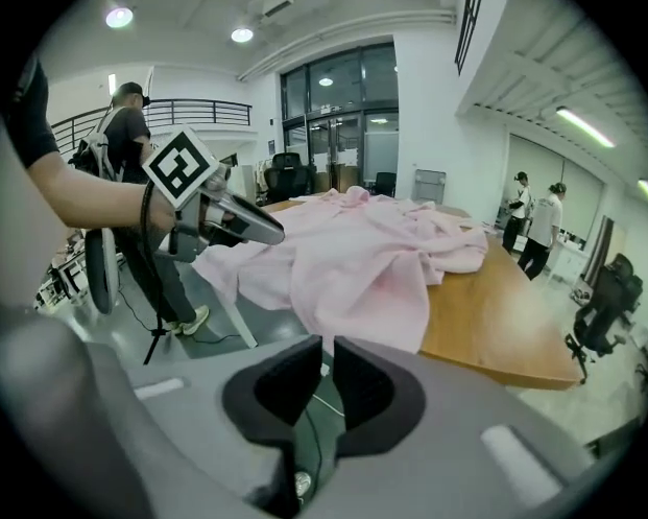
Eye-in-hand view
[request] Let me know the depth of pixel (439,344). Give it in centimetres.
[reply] 13 cm
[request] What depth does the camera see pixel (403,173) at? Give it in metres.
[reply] 3.02 m
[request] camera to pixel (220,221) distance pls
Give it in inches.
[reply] 7 in
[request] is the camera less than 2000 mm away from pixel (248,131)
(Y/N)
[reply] N
